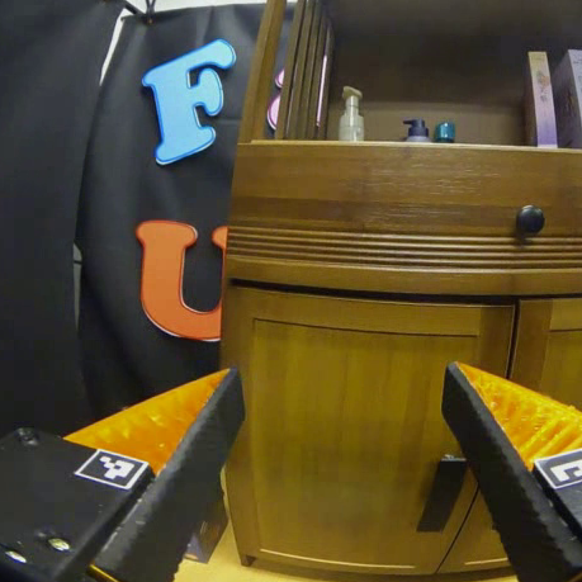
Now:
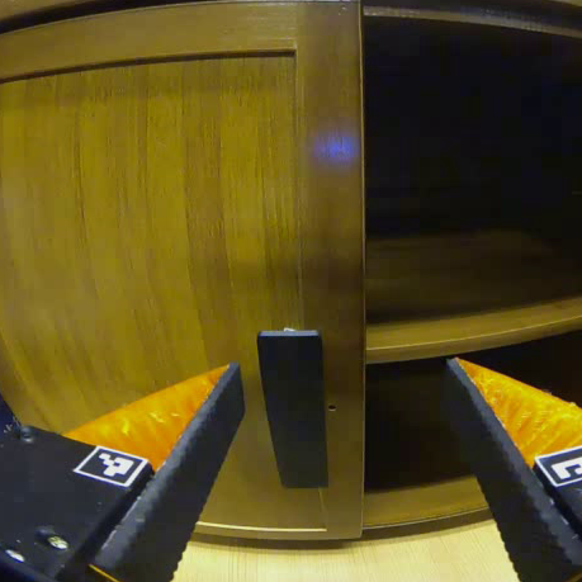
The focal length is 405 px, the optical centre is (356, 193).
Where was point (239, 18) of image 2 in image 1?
[450, 316]
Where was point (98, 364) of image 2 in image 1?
[318, 479]
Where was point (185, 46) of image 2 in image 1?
[418, 330]
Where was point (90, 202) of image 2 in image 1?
[348, 401]
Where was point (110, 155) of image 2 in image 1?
[366, 381]
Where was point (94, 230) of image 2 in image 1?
[347, 415]
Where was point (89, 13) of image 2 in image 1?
[353, 298]
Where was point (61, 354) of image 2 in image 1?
[292, 473]
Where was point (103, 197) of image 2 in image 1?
[357, 400]
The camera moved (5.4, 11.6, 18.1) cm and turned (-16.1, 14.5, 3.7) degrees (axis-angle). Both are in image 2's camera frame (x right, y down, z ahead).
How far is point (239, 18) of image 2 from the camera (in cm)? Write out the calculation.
Match in image 1: (450, 316)
Lens distortion: too large to triangulate
Estimated depth ≈ 17.2 cm
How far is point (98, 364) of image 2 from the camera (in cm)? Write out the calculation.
Match in image 1: (318, 479)
Lens distortion: too large to triangulate
Estimated depth ≈ 19.6 cm
